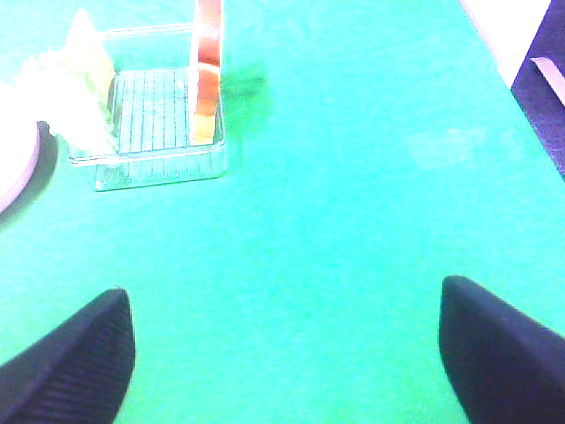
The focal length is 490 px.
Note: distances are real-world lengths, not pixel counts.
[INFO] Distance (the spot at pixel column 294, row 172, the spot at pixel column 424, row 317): 17 cm
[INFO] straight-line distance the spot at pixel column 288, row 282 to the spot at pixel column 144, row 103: 26 cm
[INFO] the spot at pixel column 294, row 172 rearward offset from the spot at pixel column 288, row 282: 7 cm
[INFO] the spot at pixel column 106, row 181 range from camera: 45 cm
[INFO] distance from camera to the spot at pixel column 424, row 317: 38 cm
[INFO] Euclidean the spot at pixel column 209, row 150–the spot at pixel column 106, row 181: 10 cm
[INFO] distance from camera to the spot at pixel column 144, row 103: 52 cm
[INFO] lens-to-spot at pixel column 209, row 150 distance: 43 cm
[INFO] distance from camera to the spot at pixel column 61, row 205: 44 cm
